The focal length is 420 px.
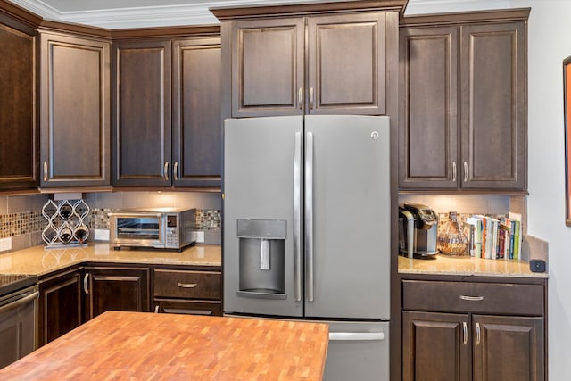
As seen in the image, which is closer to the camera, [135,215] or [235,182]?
[235,182]

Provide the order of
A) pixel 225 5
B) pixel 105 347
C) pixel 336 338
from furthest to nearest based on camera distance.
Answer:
pixel 225 5 → pixel 336 338 → pixel 105 347

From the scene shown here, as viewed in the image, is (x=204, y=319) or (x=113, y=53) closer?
(x=204, y=319)

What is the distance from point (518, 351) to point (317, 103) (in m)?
1.77

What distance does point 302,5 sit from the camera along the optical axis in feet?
7.91

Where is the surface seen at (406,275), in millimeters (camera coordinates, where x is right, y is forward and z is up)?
(693, 2396, -486)

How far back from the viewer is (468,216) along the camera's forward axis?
295 cm

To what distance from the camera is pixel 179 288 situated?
103 inches

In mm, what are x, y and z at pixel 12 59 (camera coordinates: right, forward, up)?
(-1656, 2541, 797)

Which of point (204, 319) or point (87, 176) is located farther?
point (87, 176)

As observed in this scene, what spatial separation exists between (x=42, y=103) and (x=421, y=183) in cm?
253

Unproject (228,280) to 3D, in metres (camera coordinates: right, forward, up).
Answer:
(-0.33, 2.40, -0.52)

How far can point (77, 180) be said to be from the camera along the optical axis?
288 cm

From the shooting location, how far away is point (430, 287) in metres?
2.38

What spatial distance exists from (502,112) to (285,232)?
1551 millimetres

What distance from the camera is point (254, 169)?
7.63 ft

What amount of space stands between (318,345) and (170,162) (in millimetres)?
1987

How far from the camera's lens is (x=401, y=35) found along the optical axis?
8.82ft

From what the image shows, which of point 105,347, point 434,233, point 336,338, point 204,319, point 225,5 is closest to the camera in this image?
point 105,347

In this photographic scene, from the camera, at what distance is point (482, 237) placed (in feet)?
9.02

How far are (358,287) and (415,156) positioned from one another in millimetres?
962

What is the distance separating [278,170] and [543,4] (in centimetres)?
177

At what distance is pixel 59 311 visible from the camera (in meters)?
2.48
